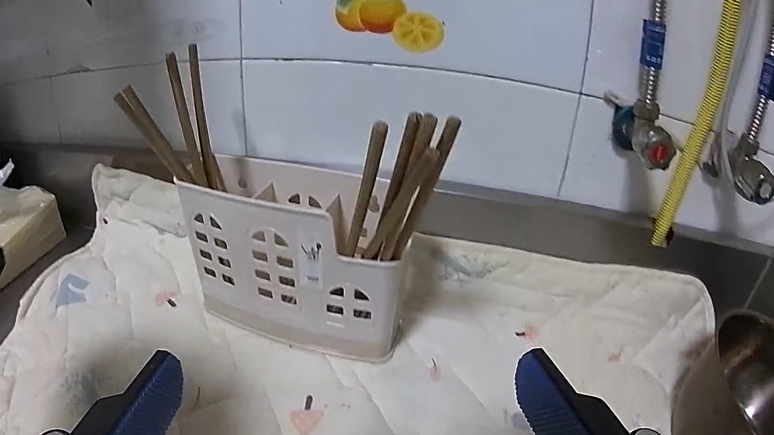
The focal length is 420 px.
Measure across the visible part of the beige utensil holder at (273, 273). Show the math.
True size ~ 15.4 cm
Edges: (274, 338), (302, 166)
Apparent size = sqrt((302 - 274)**2 + (338 - 166)**2) = 174 px
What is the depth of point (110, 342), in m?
0.35
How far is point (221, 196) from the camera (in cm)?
30.6
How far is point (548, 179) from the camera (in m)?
0.37
